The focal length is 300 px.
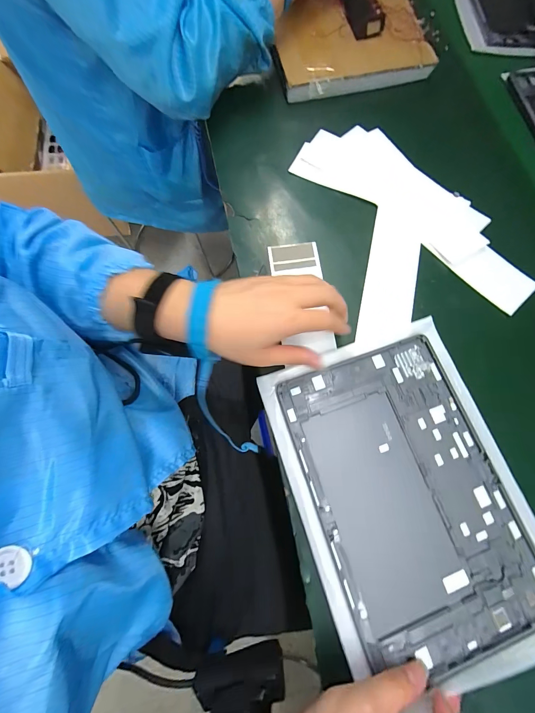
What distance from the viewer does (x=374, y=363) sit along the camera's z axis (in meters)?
0.310

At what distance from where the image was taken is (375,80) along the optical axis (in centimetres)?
37.7

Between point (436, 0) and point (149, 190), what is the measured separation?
588 mm

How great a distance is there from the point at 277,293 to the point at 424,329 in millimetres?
174

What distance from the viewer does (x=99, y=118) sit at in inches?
19.00

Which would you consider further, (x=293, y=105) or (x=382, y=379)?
(x=293, y=105)

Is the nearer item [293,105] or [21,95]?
[293,105]

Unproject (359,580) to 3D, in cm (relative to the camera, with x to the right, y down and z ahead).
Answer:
(8.0, 18.6, 27.3)

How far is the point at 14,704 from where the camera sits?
0.554 feet

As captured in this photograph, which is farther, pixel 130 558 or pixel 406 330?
pixel 406 330

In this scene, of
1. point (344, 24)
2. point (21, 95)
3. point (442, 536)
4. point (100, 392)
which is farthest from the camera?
point (21, 95)

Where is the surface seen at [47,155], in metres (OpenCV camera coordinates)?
(-0.884, -0.826, 1.213)

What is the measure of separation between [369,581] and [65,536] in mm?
235

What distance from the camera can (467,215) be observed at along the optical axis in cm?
33.9

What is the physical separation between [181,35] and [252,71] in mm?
129

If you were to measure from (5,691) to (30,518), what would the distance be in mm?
70

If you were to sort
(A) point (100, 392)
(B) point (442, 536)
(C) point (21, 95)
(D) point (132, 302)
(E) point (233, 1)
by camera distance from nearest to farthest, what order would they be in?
(A) point (100, 392), (D) point (132, 302), (B) point (442, 536), (E) point (233, 1), (C) point (21, 95)

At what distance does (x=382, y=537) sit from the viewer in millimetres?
280

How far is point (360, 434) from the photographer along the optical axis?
0.986ft

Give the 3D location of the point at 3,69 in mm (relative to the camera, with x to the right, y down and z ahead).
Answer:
(-944, -1045, 1058)

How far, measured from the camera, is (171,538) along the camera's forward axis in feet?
1.098

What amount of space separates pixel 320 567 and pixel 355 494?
0.066m

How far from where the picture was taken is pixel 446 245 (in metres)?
0.333
